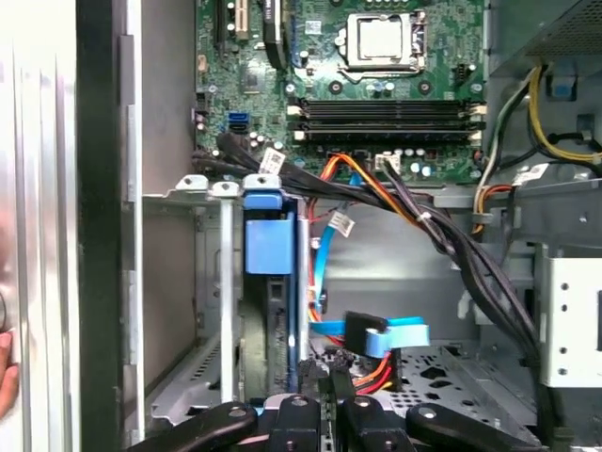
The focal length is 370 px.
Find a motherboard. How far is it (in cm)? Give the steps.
Location: (372, 80)
Endpoints: (197, 92), (483, 92)
Span in pixels = 483 - 197 = 286 px
True span ~ 24.1 cm
Depth = focal length * true span / span in pixels = 370 * 24.1 / 286 = 31.2 cm
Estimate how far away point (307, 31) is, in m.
0.31
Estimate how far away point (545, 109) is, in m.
0.32
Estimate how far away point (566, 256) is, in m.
0.21
